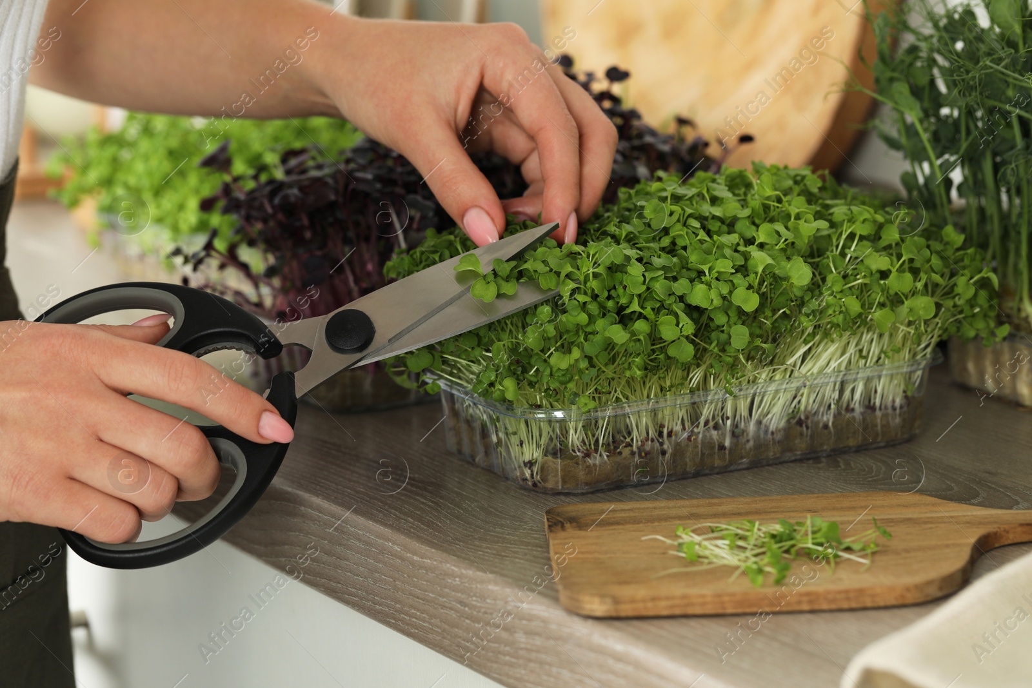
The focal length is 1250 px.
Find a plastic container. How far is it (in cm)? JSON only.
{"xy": [686, 428], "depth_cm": 46.4}
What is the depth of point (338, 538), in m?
0.45
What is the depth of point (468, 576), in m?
0.41
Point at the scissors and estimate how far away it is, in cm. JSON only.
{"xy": [330, 355], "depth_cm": 44.0}
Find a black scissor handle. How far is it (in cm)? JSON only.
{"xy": [230, 449], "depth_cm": 41.3}
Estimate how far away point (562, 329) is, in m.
0.43
